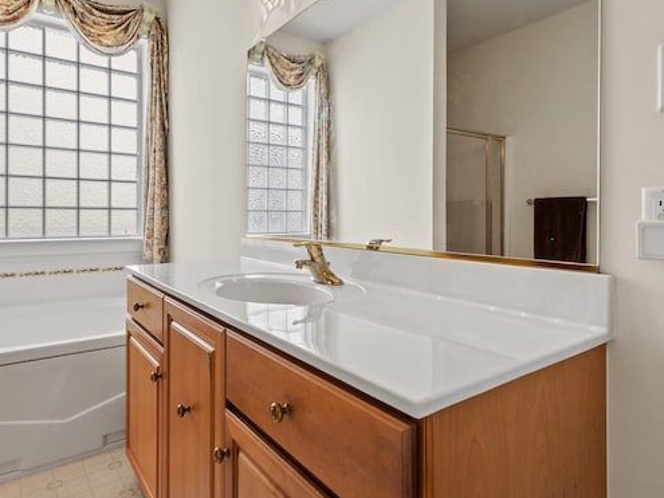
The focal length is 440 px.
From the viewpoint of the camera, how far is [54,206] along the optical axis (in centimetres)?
295

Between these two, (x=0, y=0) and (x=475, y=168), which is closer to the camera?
(x=475, y=168)

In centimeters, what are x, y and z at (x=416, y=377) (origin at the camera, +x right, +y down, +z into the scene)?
(11, 17, 60)

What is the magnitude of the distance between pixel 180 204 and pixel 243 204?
103 cm

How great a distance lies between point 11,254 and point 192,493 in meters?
2.40

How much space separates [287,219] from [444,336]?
1131 mm

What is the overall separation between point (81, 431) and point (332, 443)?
1.82m

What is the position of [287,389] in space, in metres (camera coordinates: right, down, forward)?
(-0.08, 0.24, 0.74)

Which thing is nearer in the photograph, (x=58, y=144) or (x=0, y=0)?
(x=0, y=0)

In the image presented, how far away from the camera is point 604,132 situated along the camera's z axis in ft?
2.89

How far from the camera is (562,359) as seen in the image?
75cm

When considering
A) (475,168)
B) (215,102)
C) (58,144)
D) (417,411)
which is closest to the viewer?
(417,411)

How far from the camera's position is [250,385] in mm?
862

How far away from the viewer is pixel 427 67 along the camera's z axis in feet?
4.08

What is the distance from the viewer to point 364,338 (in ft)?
2.58

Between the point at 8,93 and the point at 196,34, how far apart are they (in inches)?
52.8

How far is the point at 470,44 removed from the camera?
113 centimetres

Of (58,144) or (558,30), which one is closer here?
(558,30)

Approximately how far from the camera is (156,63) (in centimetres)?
308

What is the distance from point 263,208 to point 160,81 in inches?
69.2

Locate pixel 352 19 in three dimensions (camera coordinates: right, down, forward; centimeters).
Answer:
(6, -78, 152)

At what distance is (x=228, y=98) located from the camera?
225cm

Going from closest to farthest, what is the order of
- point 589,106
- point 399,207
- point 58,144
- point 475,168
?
point 589,106
point 475,168
point 399,207
point 58,144
